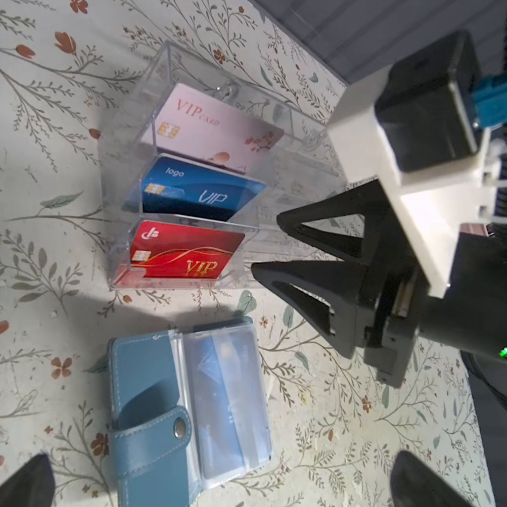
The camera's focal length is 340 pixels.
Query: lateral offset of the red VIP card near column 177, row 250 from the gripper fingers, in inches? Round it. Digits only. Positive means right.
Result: -1
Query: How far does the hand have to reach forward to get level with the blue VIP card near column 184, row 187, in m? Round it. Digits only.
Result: 0.15
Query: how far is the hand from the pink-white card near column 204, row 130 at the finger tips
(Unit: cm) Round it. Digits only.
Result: 18
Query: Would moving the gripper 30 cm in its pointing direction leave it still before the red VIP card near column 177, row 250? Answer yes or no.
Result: no
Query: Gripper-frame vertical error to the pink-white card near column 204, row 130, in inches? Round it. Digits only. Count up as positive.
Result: 3
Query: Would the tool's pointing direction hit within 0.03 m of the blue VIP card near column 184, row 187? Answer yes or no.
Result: no
